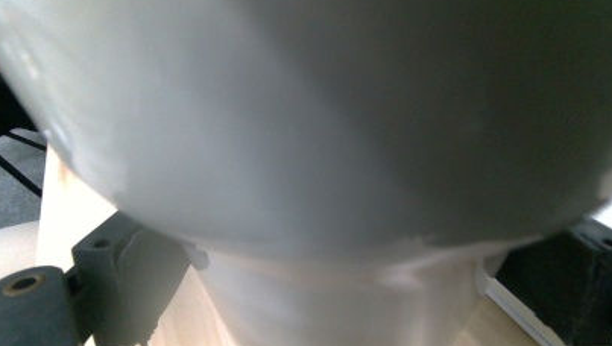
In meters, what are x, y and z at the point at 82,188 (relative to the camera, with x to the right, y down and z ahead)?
(-0.177, 0.013, 0.260)

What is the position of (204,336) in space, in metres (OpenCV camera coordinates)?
(-0.052, 0.083, 0.167)

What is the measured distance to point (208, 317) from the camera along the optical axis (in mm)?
174

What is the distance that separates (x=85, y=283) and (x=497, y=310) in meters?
0.18

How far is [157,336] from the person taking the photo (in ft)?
0.55

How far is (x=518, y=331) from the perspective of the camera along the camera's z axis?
0.517 ft

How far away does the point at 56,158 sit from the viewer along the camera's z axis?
0.29 m

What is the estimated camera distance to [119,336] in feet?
0.23

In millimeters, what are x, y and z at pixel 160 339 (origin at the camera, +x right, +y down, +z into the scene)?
(-74, 85, 167)

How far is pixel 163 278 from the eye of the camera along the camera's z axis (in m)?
0.08

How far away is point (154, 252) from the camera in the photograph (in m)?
0.07

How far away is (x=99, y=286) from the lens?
0.214 ft

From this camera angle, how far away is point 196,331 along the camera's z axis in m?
0.17
